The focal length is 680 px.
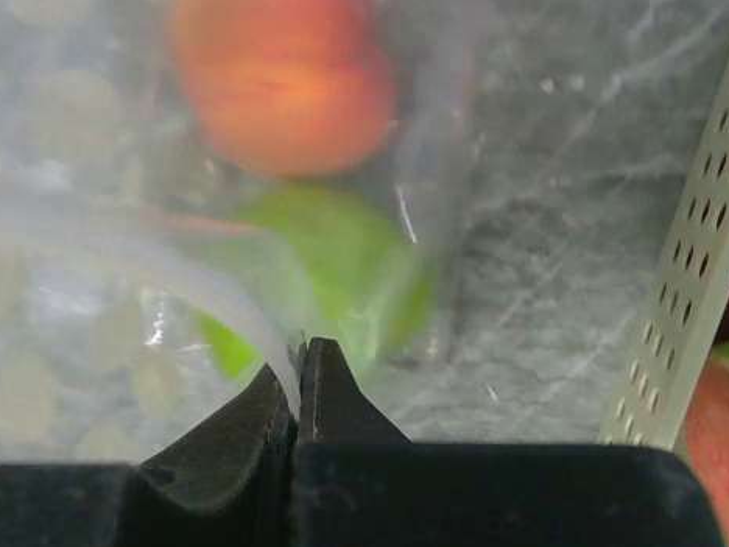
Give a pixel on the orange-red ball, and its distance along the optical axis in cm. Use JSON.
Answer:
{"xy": [284, 52], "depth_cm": 27.0}

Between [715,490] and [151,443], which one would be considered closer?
[715,490]

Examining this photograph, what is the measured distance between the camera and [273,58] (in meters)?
0.272

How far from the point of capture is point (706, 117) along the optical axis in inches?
9.62

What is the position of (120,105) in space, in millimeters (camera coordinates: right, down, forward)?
(-102, -70, 277)

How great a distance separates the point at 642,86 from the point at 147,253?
0.206 metres

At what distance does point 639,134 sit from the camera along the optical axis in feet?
0.816

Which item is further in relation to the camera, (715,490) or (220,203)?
(220,203)

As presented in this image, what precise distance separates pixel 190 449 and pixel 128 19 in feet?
0.778

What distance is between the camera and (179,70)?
0.887ft

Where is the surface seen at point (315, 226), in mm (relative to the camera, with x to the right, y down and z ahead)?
(-20, -19, 275)

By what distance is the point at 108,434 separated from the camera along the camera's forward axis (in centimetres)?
30.5

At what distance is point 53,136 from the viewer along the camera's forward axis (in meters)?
0.284

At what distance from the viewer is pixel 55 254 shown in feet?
0.962

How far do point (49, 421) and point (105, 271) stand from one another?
8.0 centimetres

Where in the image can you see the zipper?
(211,289)

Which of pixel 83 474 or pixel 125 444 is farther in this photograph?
pixel 125 444

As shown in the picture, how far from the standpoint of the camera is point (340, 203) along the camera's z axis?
0.274 m
